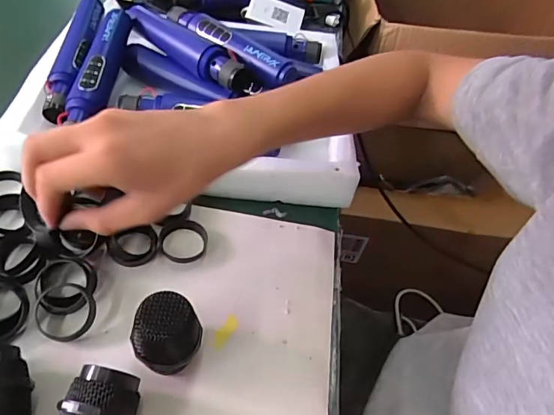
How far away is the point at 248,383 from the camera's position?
1.051ft

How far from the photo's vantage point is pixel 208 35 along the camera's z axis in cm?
48.9

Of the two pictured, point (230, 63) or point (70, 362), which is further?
point (230, 63)

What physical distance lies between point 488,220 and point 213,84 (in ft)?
1.866

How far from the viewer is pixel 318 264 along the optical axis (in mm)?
404

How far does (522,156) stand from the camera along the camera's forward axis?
329 millimetres

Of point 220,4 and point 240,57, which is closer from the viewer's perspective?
point 240,57

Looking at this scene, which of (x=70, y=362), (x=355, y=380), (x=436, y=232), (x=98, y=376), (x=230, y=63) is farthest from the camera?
(x=436, y=232)

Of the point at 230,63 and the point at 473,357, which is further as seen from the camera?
the point at 230,63

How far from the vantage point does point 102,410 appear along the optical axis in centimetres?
24.9

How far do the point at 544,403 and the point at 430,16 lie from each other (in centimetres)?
100.7

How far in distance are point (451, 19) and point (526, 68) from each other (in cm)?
88.8

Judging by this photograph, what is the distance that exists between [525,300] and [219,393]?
230 mm

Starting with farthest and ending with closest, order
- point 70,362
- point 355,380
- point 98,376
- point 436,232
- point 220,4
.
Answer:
1. point 436,232
2. point 220,4
3. point 355,380
4. point 70,362
5. point 98,376

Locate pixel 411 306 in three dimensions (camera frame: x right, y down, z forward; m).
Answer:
(0.168, 0.125, 0.560)

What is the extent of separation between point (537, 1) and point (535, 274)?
103.0 cm

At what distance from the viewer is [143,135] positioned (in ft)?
0.877

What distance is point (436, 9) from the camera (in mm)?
1086

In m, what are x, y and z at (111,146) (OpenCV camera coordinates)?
(-0.099, -0.036, 0.253)

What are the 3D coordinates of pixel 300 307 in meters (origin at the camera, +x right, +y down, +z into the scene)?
(0.020, 0.085, 0.370)

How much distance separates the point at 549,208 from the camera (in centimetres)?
30.1

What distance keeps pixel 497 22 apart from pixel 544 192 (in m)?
0.956

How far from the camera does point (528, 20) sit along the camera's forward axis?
1101 millimetres
